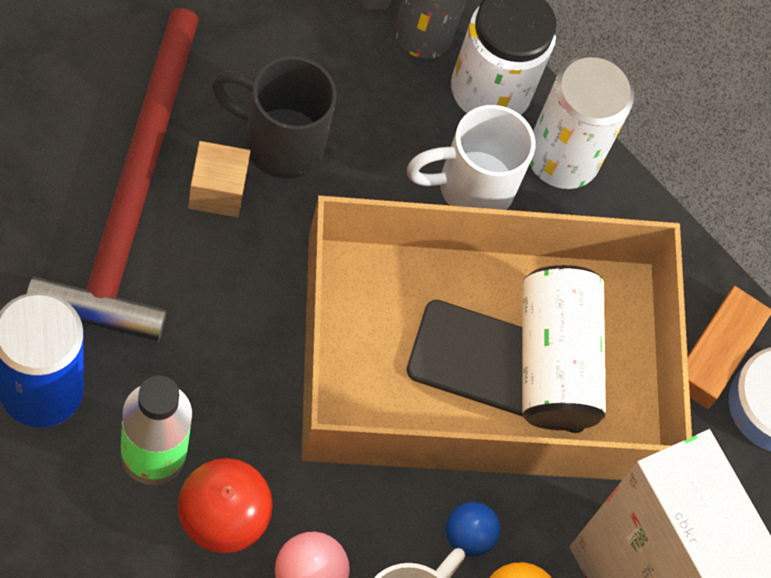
Is the can near (41,360) further back in the scene than the mug near (487,148)? Answer in JSON. Answer: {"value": false}
Say the depth of the hammer near (132,199). Give it in meters. Answer in JSON. Answer: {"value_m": 1.56}
What's the z-distance of the cube near (218,179) from the camera? Give it in meters. Answer in JSON. Answer: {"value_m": 1.56}
Tell me if pixel (333,384) is nearer to the camera than 0.9 metres. Answer in JSON. Answer: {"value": false}
How far away from the viewer does pixel (724,333) sit? Give it in meters. Answer in JSON. Answer: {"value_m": 1.59}
